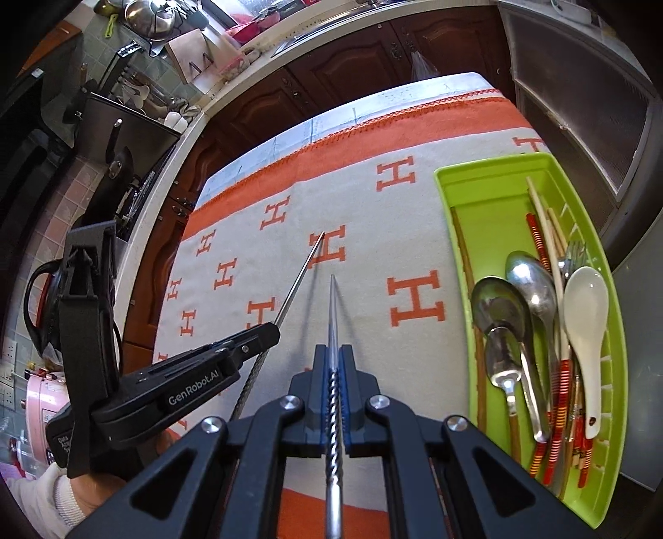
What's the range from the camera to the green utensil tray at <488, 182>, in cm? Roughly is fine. 18 centimeters
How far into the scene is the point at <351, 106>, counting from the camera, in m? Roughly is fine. 0.38 meters
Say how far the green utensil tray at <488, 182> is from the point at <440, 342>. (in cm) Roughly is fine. 15 centimeters
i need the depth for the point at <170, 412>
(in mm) 84 millimeters
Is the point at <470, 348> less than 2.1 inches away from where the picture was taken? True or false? False
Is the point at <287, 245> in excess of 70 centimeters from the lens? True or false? False
